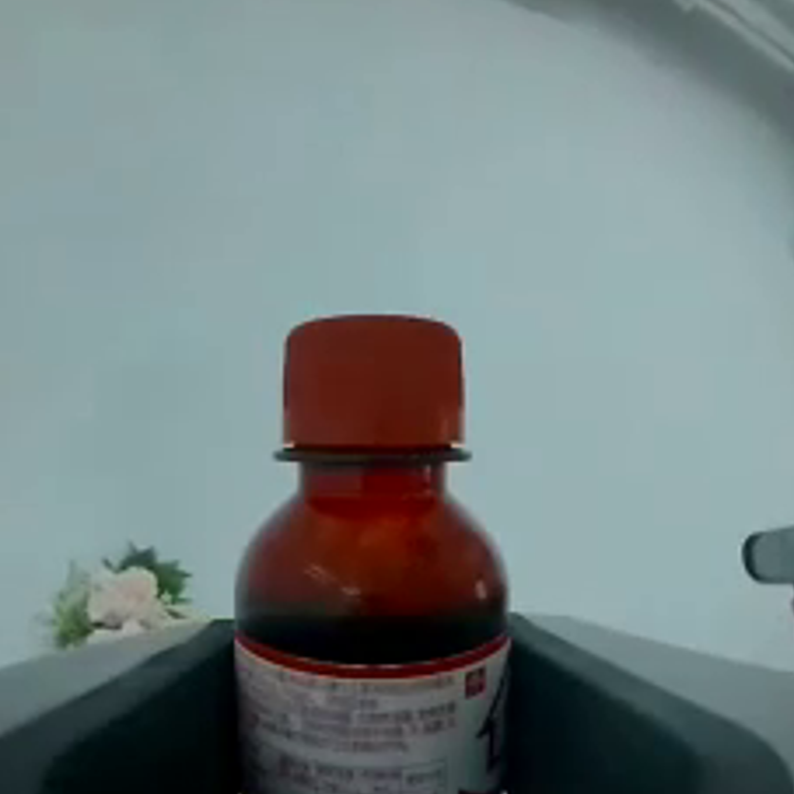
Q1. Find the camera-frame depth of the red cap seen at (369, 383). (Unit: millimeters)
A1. 96 millimeters

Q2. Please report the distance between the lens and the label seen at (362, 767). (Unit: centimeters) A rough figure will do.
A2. 8 centimeters

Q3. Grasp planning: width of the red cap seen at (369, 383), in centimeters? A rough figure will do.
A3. 3 centimeters

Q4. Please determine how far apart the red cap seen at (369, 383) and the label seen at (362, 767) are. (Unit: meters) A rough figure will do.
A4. 0.07 meters

